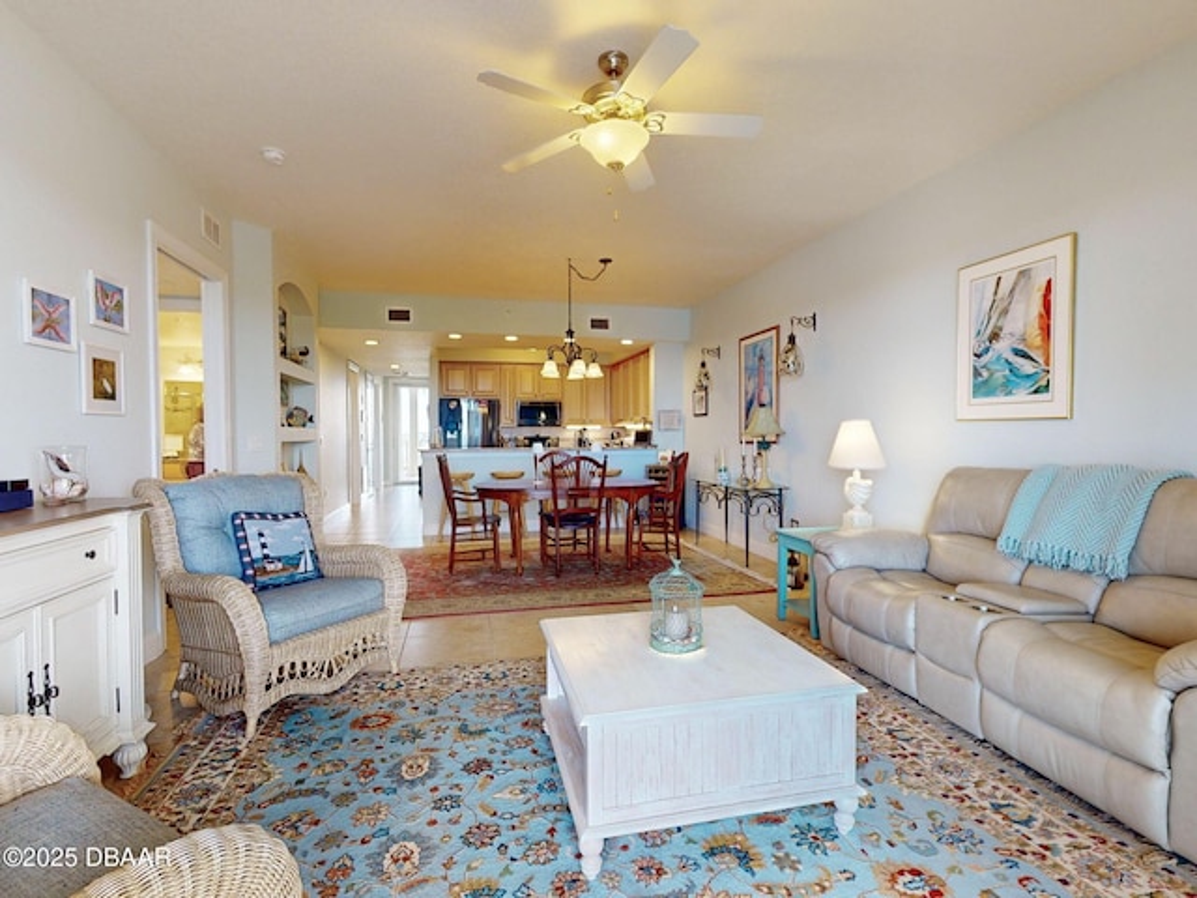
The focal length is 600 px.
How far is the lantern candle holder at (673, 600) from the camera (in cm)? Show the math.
Opposite edges: (675, 557), (675, 654)
Real size: about 33.0 cm
Size in the image = 654 - 557 = 97 px
Depth = focal length * real size / size in the image = 600 * 33.0 / 97 = 204.1 cm
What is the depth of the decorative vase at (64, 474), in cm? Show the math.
Opposite edges: (63, 446), (63, 502)
Real size: about 21.3 cm
Size in the image = 502 - 446 = 56 px
Depth = focal length * real size / size in the image = 600 * 21.3 / 56 = 228.2 cm
